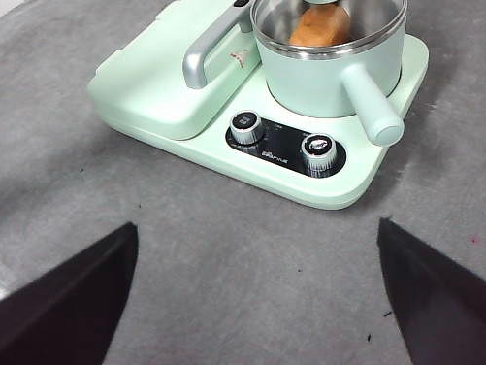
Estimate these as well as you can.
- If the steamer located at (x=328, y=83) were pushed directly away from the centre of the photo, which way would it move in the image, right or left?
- Right
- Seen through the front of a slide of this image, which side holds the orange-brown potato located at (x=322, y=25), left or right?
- Right
